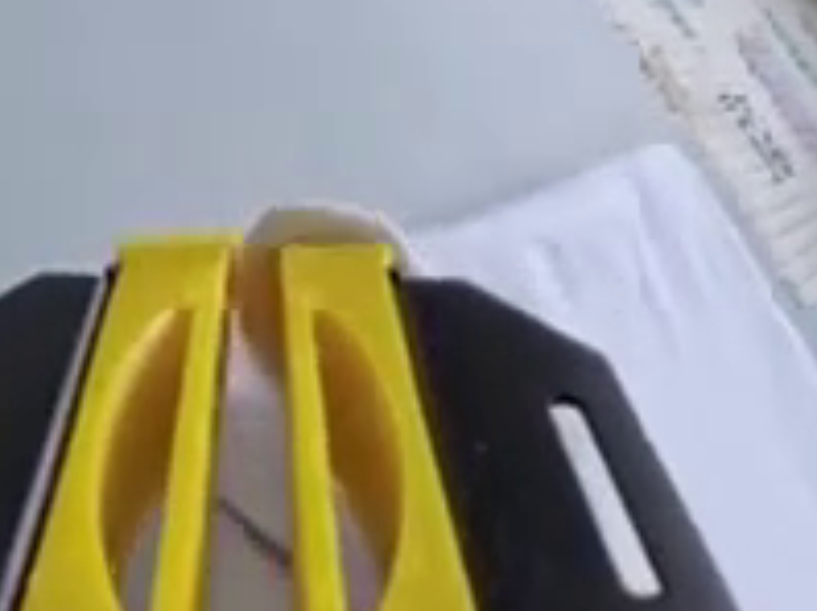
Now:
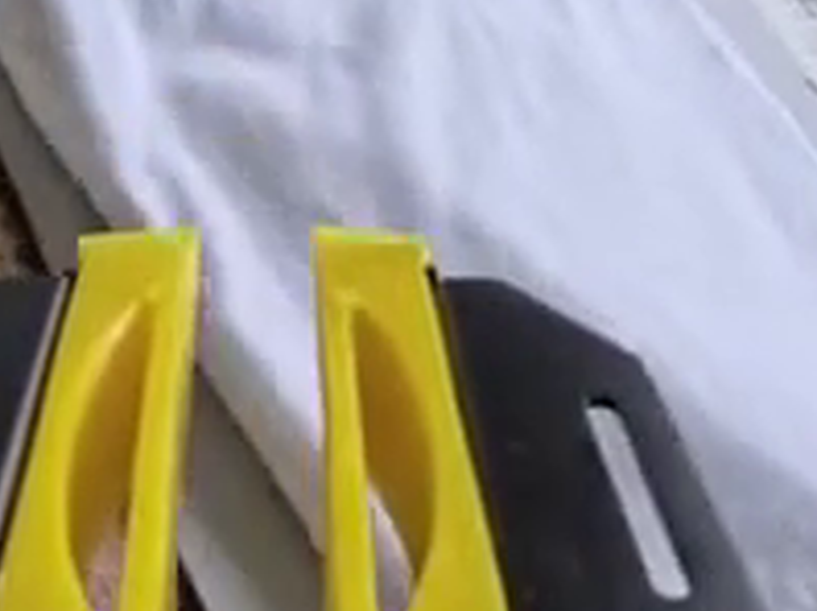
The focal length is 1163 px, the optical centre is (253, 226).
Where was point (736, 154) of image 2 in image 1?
[763, 486]
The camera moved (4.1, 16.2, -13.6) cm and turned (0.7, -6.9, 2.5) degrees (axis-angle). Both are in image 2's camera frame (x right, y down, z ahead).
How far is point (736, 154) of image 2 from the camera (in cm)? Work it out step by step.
Match in image 1: (763, 486)
Lens distortion: too large to triangulate
Estimated depth ~ 63.1 cm
